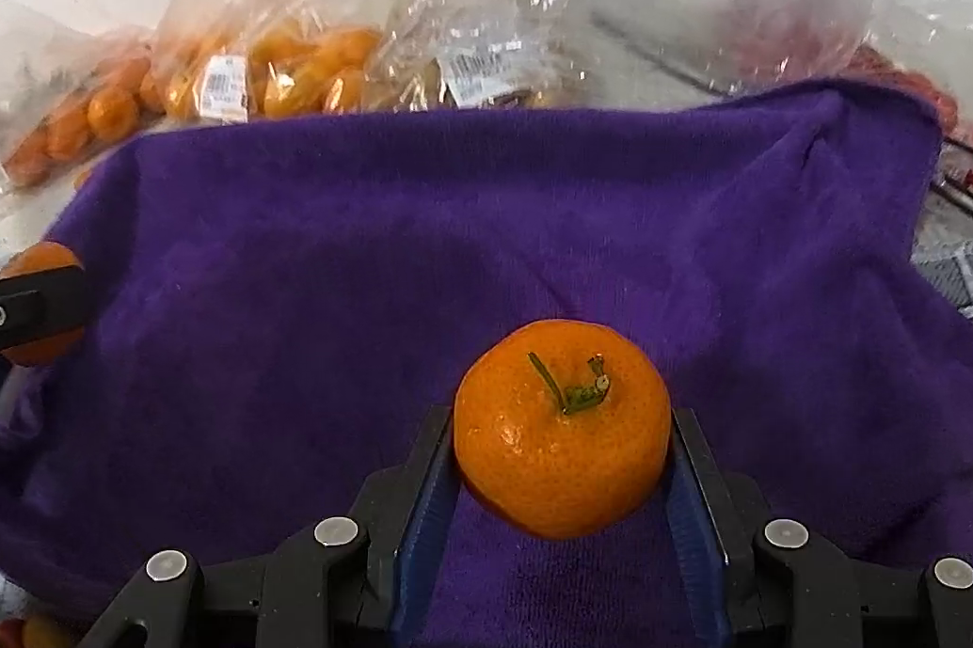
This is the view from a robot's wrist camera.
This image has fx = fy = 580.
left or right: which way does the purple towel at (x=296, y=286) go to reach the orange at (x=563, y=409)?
Right.
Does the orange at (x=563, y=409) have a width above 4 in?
No.
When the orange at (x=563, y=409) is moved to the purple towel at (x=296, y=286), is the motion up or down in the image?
Up.
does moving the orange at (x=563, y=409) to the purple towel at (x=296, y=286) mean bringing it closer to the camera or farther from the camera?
Farther.
